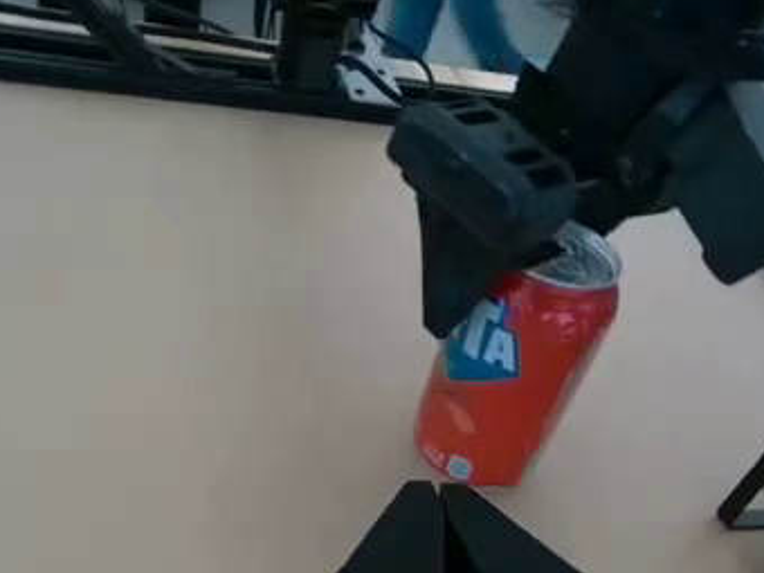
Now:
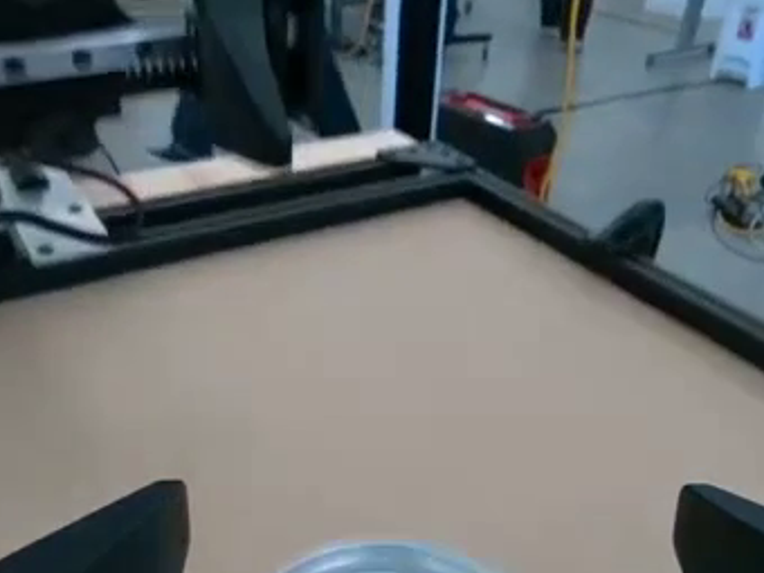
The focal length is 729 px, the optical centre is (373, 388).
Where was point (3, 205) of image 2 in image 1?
[344, 52]
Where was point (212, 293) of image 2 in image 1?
hidden
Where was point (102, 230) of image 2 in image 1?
[398, 92]
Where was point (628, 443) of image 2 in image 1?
[707, 335]
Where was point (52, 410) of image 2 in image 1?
[349, 188]
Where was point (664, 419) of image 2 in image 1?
[740, 333]
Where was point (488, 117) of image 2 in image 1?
hidden
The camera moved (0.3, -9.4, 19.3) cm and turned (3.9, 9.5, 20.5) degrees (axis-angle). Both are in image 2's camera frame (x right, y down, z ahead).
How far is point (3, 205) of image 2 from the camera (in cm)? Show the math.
Match in image 1: (344, 52)
Lens distortion: small
Without the rotation = (344, 52) rotated by (-3.9, -9.5, -20.5) degrees = (117, 152)
Disparity in x = 117 - 3 = 114 px
Pixels from centre = 117 - 373 = -256 px
Depth = (focal length × move right - pixels from centre × move ahead) / disparity = (729 × 0.3 - (-256) × 19.3) / 114 = (218.7 - (-4940.8)) / 114 = 5159.5 / 114 = 45.3 cm
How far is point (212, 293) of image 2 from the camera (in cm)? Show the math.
Match in image 1: hidden, so can't triangulate
Estimated depth ≈ 45.4 cm
